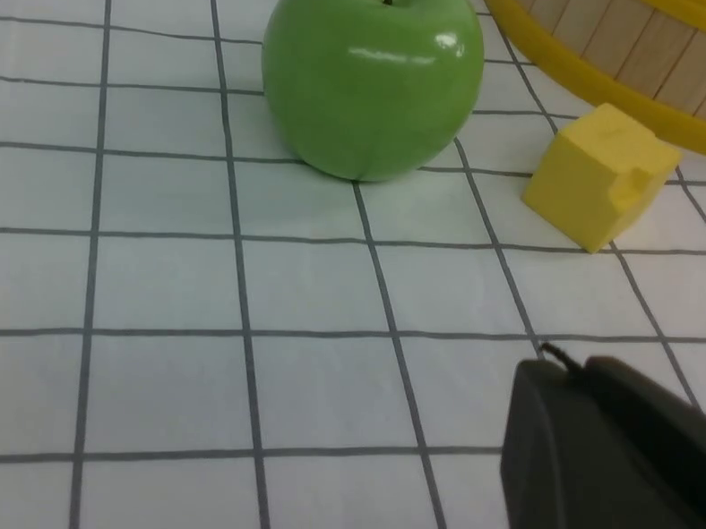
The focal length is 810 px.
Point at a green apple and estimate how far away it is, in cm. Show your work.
Position in the image: (374, 46)
Edge pixels: (264, 37), (474, 102)
Apparent span = √((474 - 264)² + (102 - 37)²) = 220 px
True span ≈ 7.6 cm
Distance from the camera = focal length · true span / apparent span = 810 · 7.6 / 220 = 28.0 cm
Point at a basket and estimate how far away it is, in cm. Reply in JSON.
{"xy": [666, 44], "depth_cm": 33.4}
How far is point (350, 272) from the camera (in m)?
0.272
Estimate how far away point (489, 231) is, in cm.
29.7
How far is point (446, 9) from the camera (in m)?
0.271
